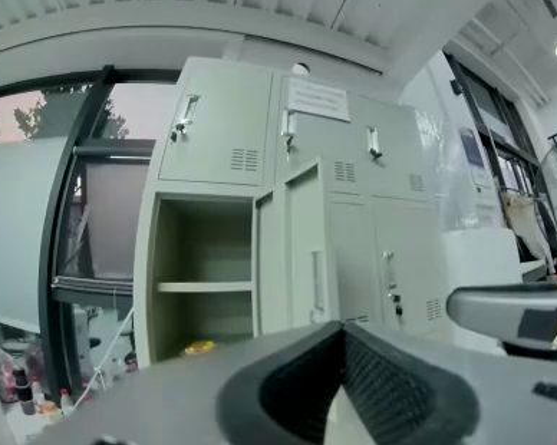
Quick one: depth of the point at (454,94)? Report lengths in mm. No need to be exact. 1601
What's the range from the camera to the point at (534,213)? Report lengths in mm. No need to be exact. 1091
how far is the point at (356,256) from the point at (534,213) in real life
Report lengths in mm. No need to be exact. 2160
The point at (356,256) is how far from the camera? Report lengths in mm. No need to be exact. 556
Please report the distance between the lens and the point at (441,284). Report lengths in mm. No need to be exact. 571
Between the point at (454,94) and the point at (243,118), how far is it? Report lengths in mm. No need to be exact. 2447
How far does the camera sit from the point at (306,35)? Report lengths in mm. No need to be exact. 1236
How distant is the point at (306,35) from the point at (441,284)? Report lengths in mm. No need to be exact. 1722
